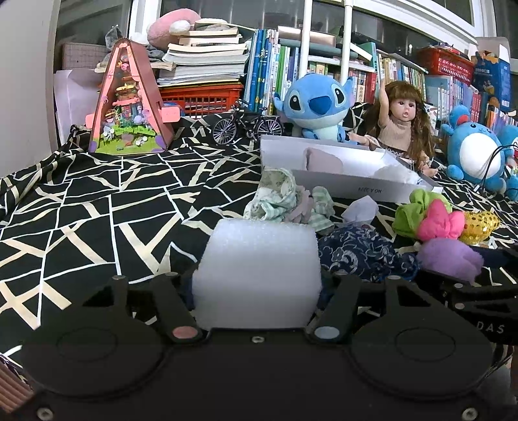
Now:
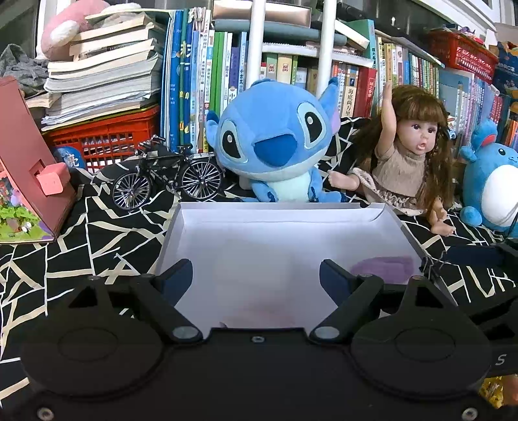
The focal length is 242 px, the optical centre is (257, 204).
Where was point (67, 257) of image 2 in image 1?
[181, 156]
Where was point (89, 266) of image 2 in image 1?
[202, 158]
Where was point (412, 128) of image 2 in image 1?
[399, 104]
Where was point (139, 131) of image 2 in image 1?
[232, 97]
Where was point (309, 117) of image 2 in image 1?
[337, 90]
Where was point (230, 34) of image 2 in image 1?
[289, 48]
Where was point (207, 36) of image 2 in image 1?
[276, 47]
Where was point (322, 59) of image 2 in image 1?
[342, 66]
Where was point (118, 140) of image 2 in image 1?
[214, 102]
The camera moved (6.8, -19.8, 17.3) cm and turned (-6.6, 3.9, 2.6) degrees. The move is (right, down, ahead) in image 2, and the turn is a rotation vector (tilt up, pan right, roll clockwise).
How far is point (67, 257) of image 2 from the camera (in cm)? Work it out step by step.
Match in image 1: (181, 156)
Lens distortion: too large to triangulate
Estimated depth ≈ 23.3 cm
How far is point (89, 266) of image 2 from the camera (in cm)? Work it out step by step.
Match in image 1: (202, 158)
Lens distortion: too large to triangulate
Estimated depth ≈ 22.9 cm
